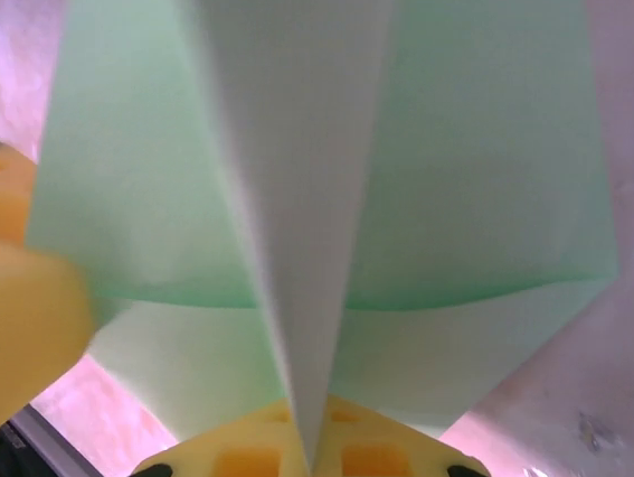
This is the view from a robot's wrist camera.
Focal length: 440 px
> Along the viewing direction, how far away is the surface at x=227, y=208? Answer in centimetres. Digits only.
12.4
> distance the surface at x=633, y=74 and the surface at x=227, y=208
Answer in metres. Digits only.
0.094
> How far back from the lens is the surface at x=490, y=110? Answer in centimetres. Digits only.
8.3
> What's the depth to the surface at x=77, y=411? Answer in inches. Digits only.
9.6
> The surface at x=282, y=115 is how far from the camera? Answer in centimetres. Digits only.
11.2
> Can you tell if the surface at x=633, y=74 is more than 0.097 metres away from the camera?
No
